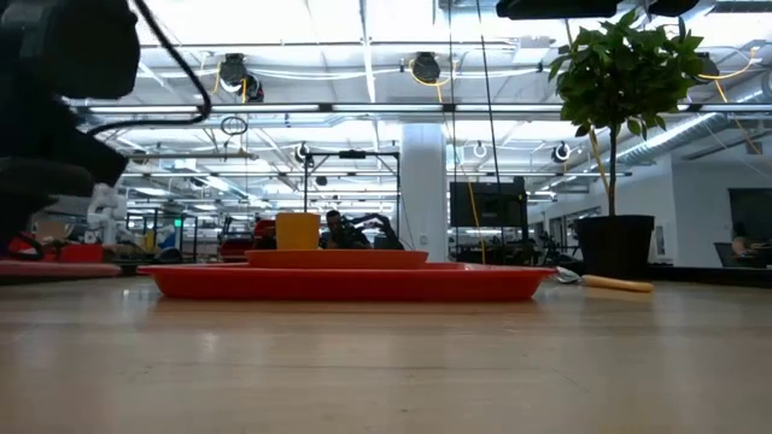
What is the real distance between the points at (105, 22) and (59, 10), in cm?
2.8
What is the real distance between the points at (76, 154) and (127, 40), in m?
0.115
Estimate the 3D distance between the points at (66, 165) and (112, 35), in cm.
9.5
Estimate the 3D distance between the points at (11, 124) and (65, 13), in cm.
10.4
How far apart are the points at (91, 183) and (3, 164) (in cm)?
4.9
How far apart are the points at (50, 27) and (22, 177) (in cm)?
9.6
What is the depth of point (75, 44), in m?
0.253
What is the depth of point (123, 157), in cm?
36.0
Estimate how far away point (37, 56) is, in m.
0.264
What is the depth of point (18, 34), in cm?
26.1
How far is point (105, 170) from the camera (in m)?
0.349
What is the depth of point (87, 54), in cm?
26.0
